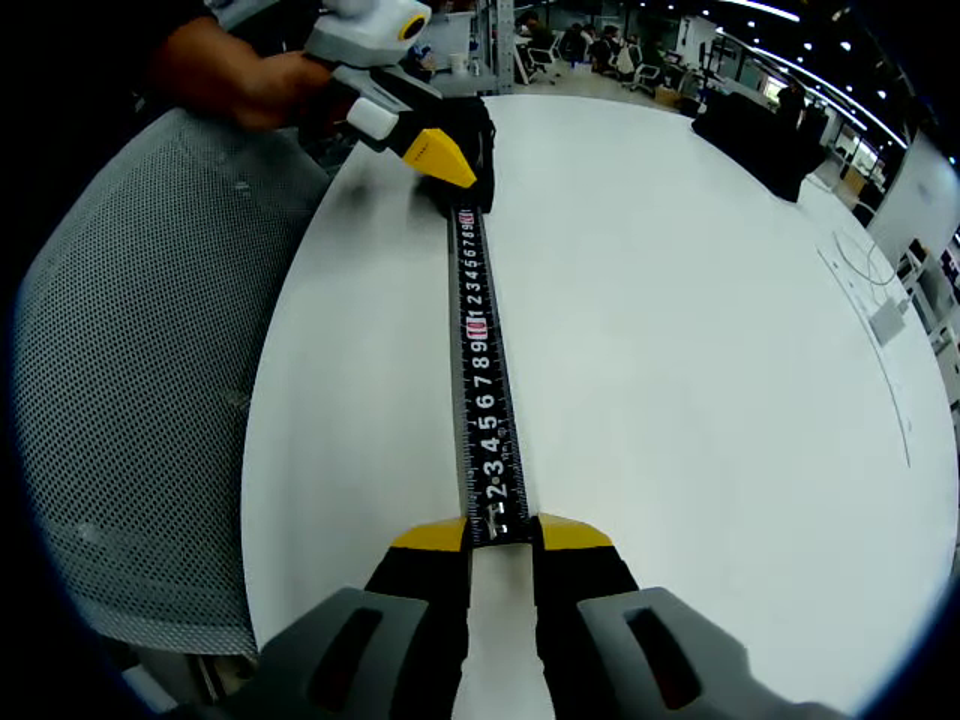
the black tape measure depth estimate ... 0.115 meters
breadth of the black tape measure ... 0.025 meters
